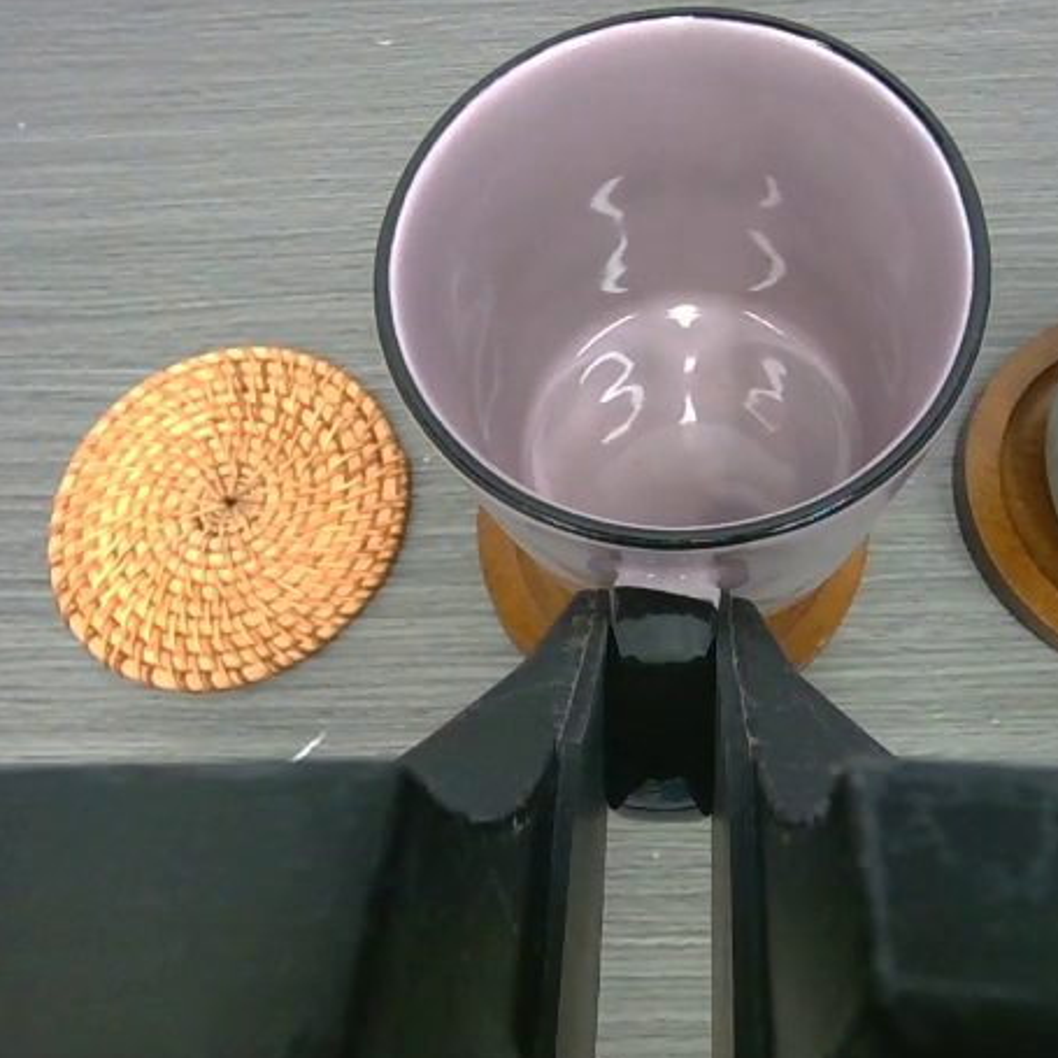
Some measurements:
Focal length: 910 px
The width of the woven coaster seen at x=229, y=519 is 4.2in.
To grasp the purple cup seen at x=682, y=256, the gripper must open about 3.4in.
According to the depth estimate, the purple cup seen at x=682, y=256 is 7.0in from the camera.
